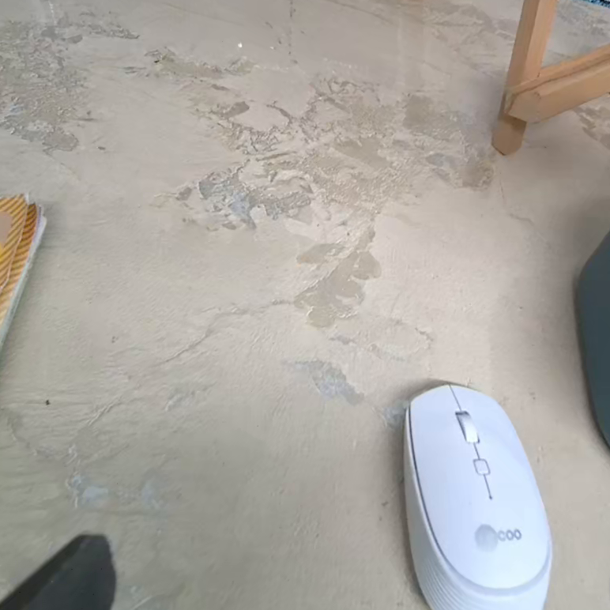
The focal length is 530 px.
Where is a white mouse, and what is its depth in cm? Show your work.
Position in the image: (477, 525)
Edges: (408, 522), (542, 502)
Apparent size = √((542 − 408)² + (522 − 502)²) = 135 px
Physical size ≈ 5.7 cm
Depth = focal length × physical size ÷ apparent size = 530 × 5.7 ÷ 135 = 22.4 cm
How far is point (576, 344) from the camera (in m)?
0.31
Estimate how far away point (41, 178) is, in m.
0.28
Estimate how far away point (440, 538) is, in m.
0.21
